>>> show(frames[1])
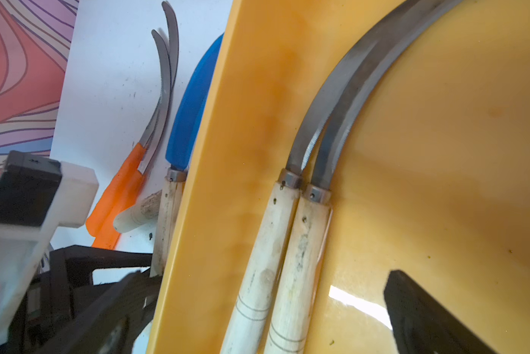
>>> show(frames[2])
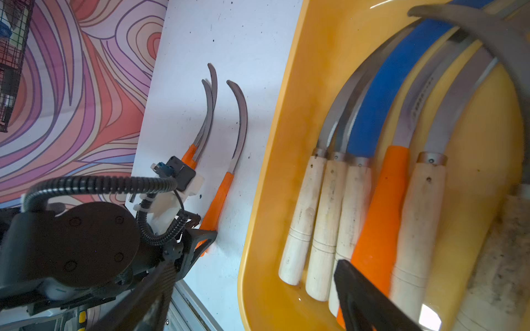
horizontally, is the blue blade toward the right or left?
Right

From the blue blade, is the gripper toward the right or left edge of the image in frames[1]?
Right

